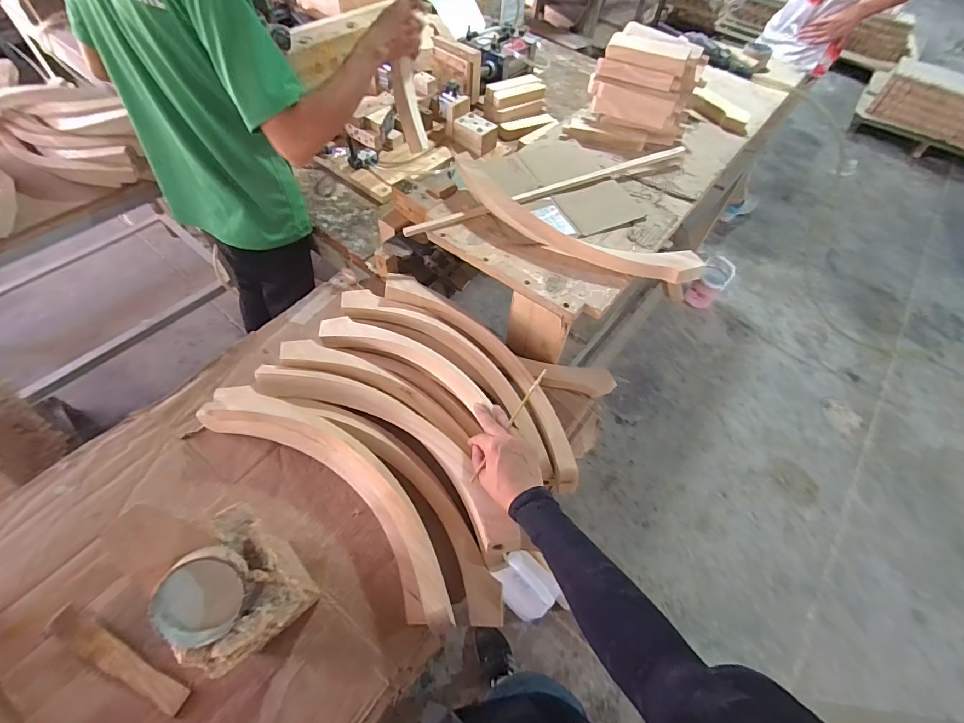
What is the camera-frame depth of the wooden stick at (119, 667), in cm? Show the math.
Edge pixels: (57, 613), (181, 708)
Physical size across the line of sight ≈ 20.9 cm
Size in pixels = √((181 − 57)² + (708 − 613)²) = 156 px
Focal length ≈ 420 px
Distance = focal length × physical size ÷ size in pixels = 420 × 20.9 ÷ 156 = 56.3 cm
